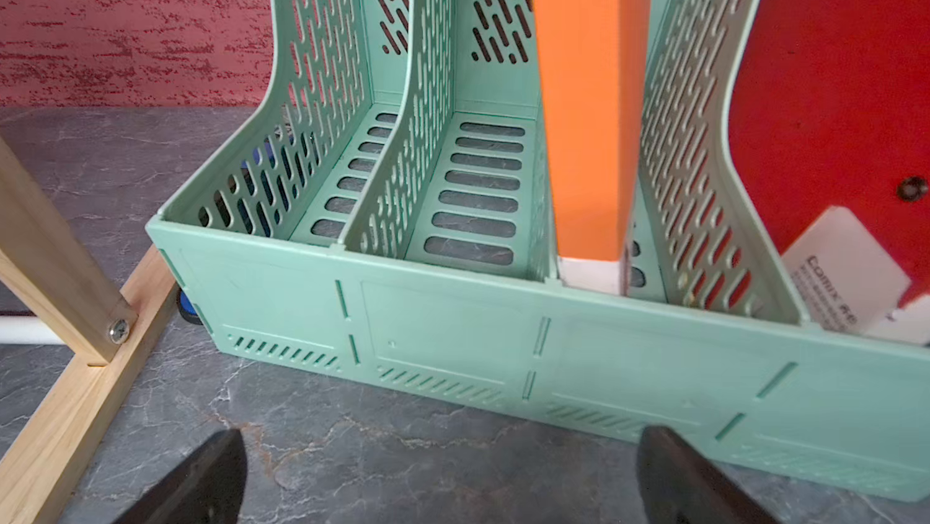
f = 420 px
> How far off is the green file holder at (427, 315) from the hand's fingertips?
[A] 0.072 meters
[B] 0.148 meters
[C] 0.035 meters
A
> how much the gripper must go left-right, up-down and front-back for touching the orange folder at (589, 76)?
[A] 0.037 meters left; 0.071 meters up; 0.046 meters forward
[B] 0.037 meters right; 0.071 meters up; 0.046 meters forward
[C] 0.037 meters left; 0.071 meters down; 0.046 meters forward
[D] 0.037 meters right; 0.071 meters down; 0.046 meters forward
B
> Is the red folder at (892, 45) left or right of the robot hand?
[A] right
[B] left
A
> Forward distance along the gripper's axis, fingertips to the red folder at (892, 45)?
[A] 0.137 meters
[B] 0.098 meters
B
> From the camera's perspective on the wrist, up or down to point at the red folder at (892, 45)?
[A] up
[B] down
A
